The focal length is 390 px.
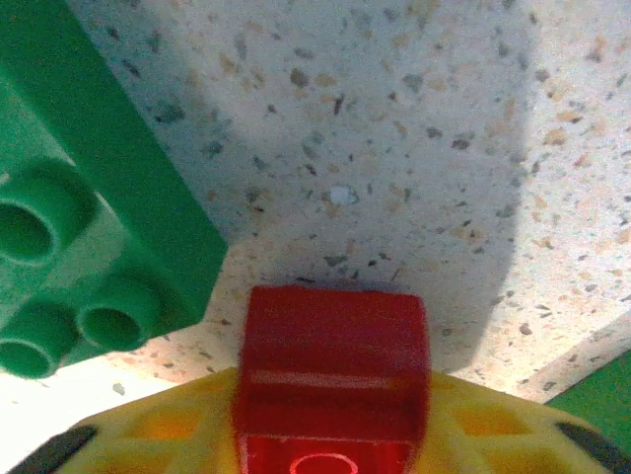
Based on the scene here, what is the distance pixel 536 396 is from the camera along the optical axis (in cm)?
9.6

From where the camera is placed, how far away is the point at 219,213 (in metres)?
0.068

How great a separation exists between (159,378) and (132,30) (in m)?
0.076

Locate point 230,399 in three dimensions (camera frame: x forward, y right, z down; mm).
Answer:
(72, -16, 30)

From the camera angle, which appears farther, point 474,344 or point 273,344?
point 474,344

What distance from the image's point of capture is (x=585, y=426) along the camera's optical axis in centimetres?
6.2

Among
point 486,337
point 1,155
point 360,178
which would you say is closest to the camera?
point 1,155

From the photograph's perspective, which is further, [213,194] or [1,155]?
[213,194]

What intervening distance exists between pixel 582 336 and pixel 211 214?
3.24 inches

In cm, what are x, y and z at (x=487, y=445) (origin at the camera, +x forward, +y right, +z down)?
(5.8, 2.6, 3.1)

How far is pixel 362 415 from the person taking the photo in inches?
2.55

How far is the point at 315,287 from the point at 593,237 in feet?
0.171

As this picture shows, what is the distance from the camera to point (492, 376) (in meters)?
0.091

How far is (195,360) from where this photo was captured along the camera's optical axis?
0.293 ft

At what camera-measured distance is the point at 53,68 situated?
0.045 meters

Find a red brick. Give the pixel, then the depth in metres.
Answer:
(333,375), 0.060 metres

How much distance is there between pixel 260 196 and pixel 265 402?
3.4 centimetres

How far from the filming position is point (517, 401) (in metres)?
0.070
